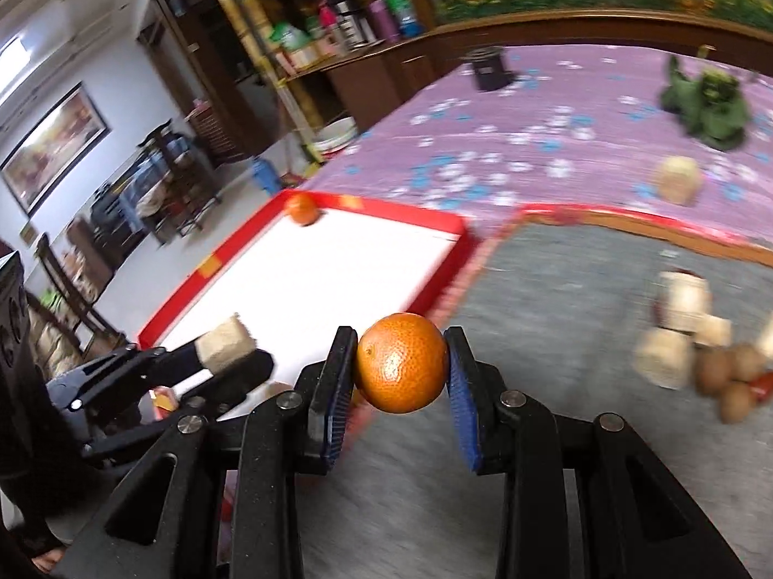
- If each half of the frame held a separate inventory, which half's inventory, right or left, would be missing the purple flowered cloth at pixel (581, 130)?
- Left
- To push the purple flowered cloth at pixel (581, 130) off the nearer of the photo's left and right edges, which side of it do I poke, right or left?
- Left
